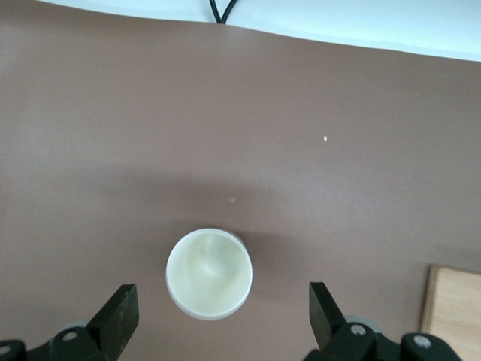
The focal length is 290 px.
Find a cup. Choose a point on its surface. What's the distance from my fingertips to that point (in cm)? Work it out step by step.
Where the fingertips would meet: at (223, 287), depth ≈ 16.4 cm
Cup: at (209, 265), depth ≈ 33.4 cm
Forward = object depth - fingertip depth = 33.4 - 16.4 = 17.0 cm
Right of the fingertips ≈ -2.7 cm
Down from the fingertips ≈ 3.6 cm
Total distance = √(forward² + right² + down²) = √(17.0² + (-2.7)² + 3.6²) = 17.6 cm
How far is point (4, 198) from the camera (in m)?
0.353
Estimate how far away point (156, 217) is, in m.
0.340
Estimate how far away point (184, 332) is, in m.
0.332
